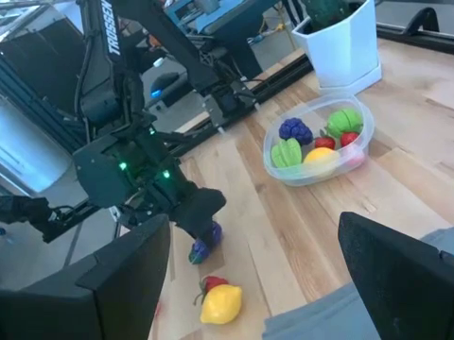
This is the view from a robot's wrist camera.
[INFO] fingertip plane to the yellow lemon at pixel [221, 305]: 19 cm
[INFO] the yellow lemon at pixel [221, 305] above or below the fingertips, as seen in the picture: Below
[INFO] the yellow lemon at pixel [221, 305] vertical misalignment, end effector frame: Down 22 cm
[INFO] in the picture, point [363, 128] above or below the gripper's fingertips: Above
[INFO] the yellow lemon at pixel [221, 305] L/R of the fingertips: Left
